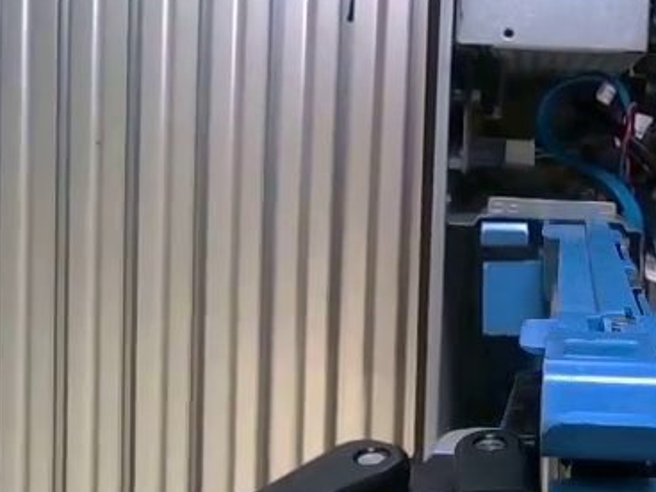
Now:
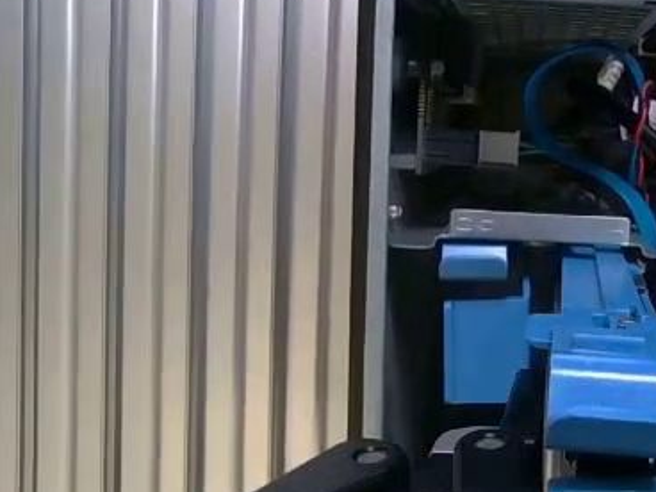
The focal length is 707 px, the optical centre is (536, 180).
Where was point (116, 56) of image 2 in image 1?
[202, 76]
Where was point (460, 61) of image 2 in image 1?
[491, 88]
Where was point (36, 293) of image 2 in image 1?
[136, 271]
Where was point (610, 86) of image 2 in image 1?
[607, 102]
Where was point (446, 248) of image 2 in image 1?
[484, 224]
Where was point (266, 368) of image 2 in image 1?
[323, 333]
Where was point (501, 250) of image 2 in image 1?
[524, 226]
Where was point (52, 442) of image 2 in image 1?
[148, 394]
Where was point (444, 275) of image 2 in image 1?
[484, 243]
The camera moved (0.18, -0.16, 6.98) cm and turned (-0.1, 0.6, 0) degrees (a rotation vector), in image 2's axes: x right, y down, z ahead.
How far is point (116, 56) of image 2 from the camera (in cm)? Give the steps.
Same point in image 1: (202, 76)
Lens distortion: small
With the camera's turn undone = (202, 76) rotated by (0.1, -0.6, 0) degrees = (193, 74)
Disparity in x = 193 - 116 = 77 px
Pixels from centre = 193 - 536 = -343 px
Depth = (focal length * move right - pixels from centre * move ahead) / disparity = (707 * 0.18 - (-343) * 6.98) / 77 = (127.26 - (-2394.14)) / 77 = 2521.4 / 77 = 32.7 cm
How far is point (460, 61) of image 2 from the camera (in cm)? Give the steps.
Same point in image 1: (491, 88)
Lens distortion: small
With the camera's turn undone = (491, 88) rotated by (0.1, -0.6, 0) degrees = (484, 87)
Disparity in y = 87 - 61 = 26 px
Pixels from centre = 87 - 180 = -93 px
Depth = (focal length * move down - pixels from centre * move ahead) / disparity = (707 * (-0.16) - (-93) * 6.98) / 26 = (-113.12 - (-649.14)) / 26 = 536.02 / 26 = 20.6 cm
